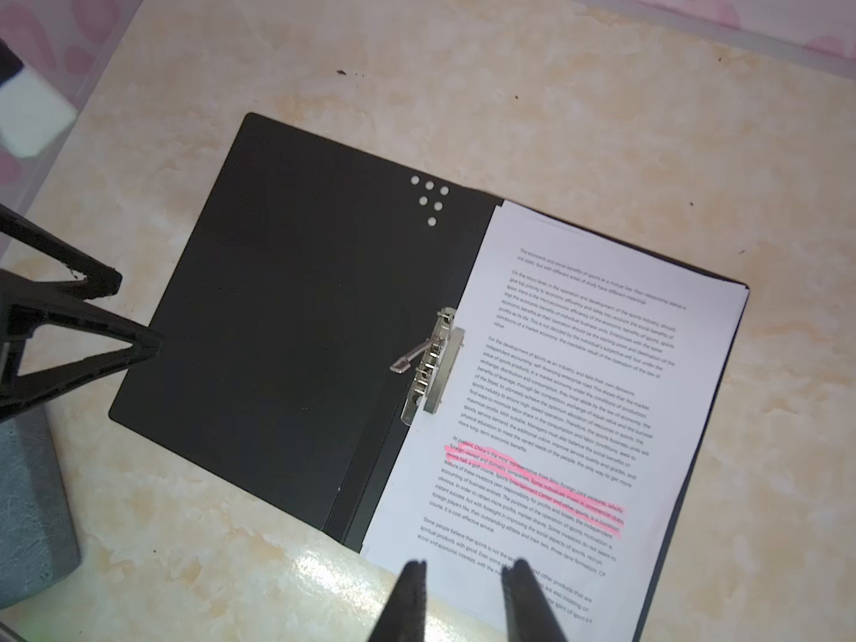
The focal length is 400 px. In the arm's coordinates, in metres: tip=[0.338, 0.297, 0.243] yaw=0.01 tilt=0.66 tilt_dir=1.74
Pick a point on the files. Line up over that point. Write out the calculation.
Files: at (563, 400)
Spot straight below the gripper: (496, 476)
Offset right in the picture ~ 0.056 m
Offset up in the picture ~ 0.055 m
Picture right, in the arm's axes = (cos(yaw), sin(yaw)) = (cos(0.01), sin(0.01)) = (1.000, 0.010)
Picture up, in the arm's axes = (-sin(yaw), cos(yaw)) = (-0.010, 1.000)
Move = offset right * picture right + offset up * picture up = 0.056 * (1.000, 0.010) + 0.055 * (-0.010, 1.000) = (0.055, 0.056) m
Target = tip + move = (0.338, 0.297) + (0.055, 0.056) = (0.393, 0.353) m
Length of the move = sqrt(0.055**2 + 0.056**2) = 0.078 m
Lined up to begin with (within 0.02 m)? 0.078 >= 0.02, so no
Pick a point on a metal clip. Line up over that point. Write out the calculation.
Metal clip: at (430, 363)
Spot straight below the gripper: (496, 476)
Offset right in the picture ~ -0.053 m
Offset up in the picture ~ 0.087 m
Picture right, in the arm's axes = (cos(yaw), sin(yaw)) = (cos(0.01), sin(0.01)) = (1.000, 0.010)
Picture up, in the arm's axes = (-sin(yaw), cos(yaw)) = (-0.010, 1.000)
Move = offset right * picture right + offset up * picture up = -0.053 * (1.000, 0.010) + 0.087 * (-0.010, 1.000) = (-0.054, 0.086) m
Target = tip + move = (0.338, 0.297) + (-0.054, 0.086) = (0.284, 0.383) m
Length of the move = sqrt((-0.054)**2 + 0.086**2) = 0.102 m
Lined up to begin with (within 0.02 m)? 0.102 >= 0.02, so no
